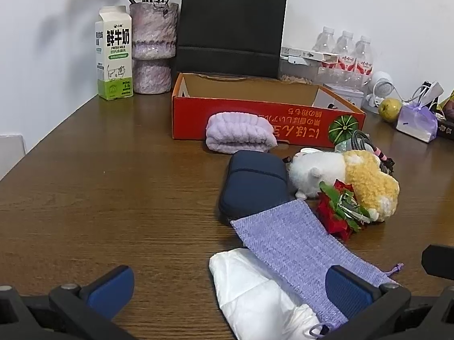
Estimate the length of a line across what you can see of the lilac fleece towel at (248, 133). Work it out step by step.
Actual size ≈ 9.8 cm
Edges: (205, 133), (273, 133)
Size in pixels = 273 − 205 = 68 px
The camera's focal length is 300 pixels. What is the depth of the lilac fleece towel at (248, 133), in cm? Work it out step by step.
Depth = focal length × actual size ÷ size in pixels = 300 × 9.8 ÷ 68 = 43.2 cm
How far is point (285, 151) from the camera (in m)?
0.467
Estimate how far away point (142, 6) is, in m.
0.586
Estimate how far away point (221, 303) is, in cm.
20.9
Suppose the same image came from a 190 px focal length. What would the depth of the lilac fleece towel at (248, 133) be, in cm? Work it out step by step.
Depth = focal length × actual size ÷ size in pixels = 190 × 9.8 ÷ 68 = 27.4 cm
